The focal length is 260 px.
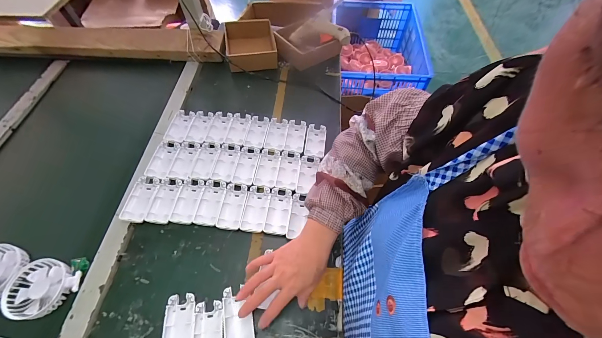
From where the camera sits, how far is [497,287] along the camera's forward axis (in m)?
0.180

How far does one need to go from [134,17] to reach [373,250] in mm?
1913

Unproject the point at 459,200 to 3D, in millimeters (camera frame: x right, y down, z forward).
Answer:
(145, 29, 240)

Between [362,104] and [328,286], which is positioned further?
[362,104]

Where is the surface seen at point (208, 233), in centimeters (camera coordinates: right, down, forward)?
(-17.5, 12.3, 49.9)

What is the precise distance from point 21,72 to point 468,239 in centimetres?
131.6

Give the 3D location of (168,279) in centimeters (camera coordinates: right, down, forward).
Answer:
(-23.0, 19.1, 45.5)

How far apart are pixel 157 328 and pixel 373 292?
0.345 metres

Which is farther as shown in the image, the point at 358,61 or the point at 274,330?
the point at 358,61

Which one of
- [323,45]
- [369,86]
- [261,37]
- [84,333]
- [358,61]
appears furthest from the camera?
[358,61]

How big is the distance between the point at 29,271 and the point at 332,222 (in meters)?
0.517

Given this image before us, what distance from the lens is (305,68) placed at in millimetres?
762

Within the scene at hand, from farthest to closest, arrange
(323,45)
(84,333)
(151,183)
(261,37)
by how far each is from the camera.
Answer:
(261,37) → (323,45) → (151,183) → (84,333)

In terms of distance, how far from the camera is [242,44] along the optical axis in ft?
2.627

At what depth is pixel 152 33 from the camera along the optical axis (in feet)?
2.476

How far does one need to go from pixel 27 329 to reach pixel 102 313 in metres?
0.108

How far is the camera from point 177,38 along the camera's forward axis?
742 millimetres

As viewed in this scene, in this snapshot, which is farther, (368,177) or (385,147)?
(368,177)

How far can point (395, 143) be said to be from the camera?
363 millimetres

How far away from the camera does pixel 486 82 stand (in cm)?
24.7

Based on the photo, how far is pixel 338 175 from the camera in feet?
1.381

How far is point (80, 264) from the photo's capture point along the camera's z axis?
17.78 inches

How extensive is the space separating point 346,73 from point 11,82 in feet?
4.020
